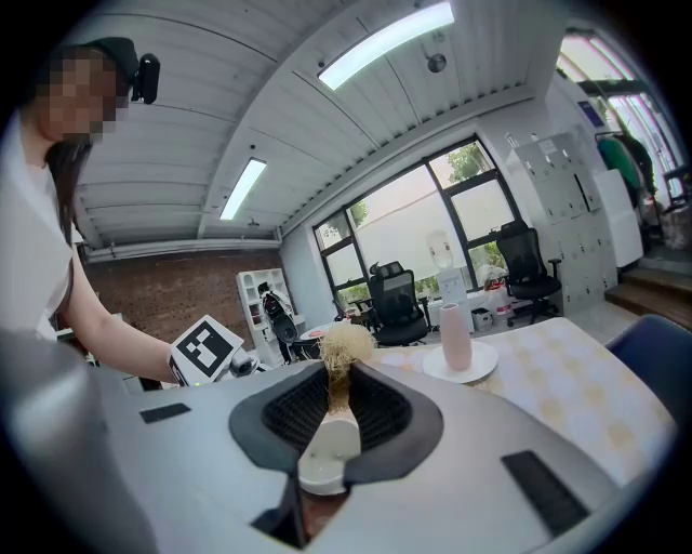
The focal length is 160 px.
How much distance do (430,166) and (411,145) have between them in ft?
1.48

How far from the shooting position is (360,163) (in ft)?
7.41

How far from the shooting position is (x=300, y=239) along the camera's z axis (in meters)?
3.39

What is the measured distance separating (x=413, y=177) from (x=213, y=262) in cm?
381.4

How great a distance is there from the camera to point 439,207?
2096 millimetres

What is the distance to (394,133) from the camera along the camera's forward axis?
1.77m

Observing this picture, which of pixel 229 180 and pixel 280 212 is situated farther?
pixel 280 212

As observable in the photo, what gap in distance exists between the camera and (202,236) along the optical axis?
2.40 m

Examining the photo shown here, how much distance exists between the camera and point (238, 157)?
1460 millimetres

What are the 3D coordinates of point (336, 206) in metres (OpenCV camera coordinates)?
(-0.087, -1.398, 2.922)

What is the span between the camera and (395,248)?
259.8 centimetres

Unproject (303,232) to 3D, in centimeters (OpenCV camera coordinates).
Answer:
(-80.3, -101.3, 331.5)

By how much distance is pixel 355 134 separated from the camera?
170.4 centimetres

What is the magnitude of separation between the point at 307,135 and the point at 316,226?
6.470ft

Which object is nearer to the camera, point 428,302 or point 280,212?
point 428,302

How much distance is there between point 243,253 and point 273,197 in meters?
1.39

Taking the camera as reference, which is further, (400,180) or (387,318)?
(400,180)

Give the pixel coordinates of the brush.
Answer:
[328,444]
